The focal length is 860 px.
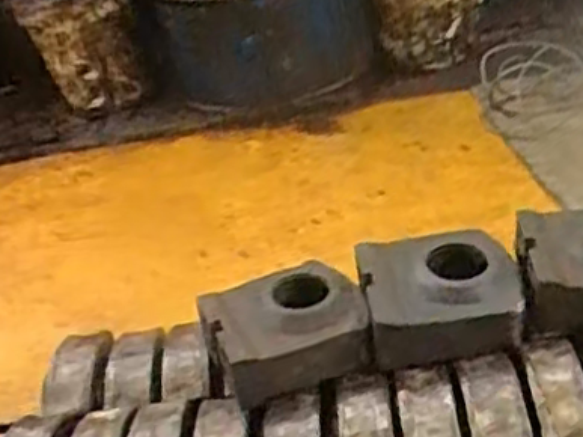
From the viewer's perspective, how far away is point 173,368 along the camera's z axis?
3.711 feet

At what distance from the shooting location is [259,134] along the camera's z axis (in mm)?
2153

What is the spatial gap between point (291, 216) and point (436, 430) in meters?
0.958

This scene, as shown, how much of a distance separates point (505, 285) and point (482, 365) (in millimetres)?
98

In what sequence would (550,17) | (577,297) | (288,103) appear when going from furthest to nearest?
(550,17) > (288,103) > (577,297)

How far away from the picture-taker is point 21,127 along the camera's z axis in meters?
2.727

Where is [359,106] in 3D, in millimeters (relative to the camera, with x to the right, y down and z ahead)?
(181, -299, 2283)

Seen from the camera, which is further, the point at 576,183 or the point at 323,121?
the point at 323,121

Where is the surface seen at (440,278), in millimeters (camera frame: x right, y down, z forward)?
(180, 72, 1036)

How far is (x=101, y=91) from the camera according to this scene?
2436 millimetres

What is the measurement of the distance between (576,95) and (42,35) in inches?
53.90

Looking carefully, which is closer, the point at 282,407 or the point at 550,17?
the point at 282,407

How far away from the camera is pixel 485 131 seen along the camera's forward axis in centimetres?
189.8

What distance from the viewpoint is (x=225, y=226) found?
173.1cm

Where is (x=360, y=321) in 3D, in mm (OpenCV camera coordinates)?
(81, 121, 1008)

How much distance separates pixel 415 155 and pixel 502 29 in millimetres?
888

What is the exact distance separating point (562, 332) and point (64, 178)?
1.482 metres

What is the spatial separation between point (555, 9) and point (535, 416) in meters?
1.923

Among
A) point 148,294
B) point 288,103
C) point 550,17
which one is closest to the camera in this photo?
point 148,294

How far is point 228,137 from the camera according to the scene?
2236 millimetres

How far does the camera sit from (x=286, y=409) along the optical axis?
102.0cm

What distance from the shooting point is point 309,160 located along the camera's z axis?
202.1 cm

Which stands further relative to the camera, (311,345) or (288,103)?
(288,103)
